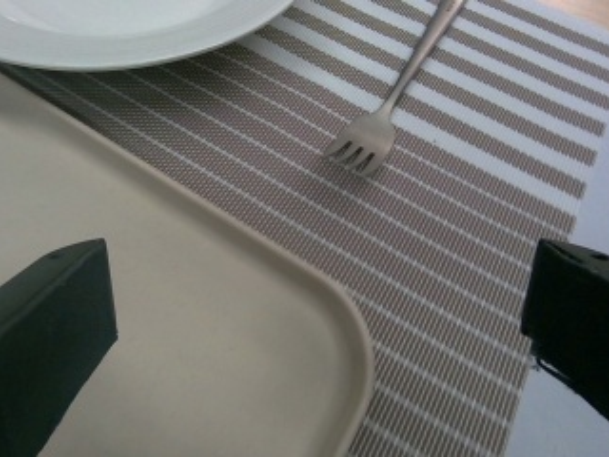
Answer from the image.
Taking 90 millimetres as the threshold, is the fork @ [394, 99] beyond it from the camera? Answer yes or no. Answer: Yes
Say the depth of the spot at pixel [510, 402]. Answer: 152 millimetres
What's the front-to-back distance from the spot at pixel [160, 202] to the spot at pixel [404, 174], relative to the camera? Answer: 28 millimetres
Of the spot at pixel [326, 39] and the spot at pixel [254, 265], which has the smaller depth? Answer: The spot at pixel [254, 265]
